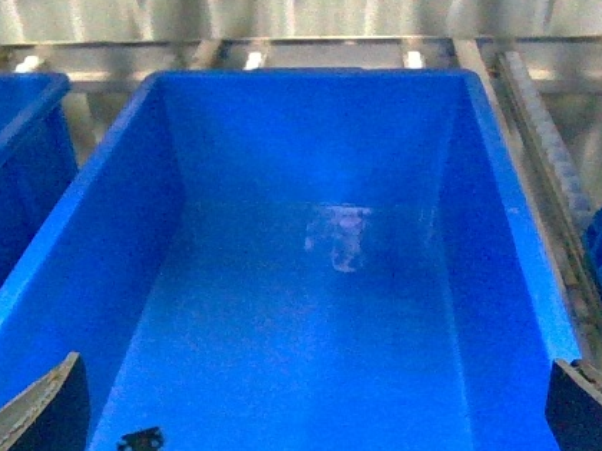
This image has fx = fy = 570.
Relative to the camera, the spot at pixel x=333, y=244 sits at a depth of 67.8 cm.
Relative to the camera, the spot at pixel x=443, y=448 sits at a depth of 45.5 cm.
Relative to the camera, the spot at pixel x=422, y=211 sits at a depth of 71.1 cm.
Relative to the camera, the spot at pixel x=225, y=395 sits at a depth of 49.5 cm.
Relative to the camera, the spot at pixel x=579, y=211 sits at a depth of 66.0 cm.
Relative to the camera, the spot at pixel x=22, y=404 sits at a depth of 8.2 cm.
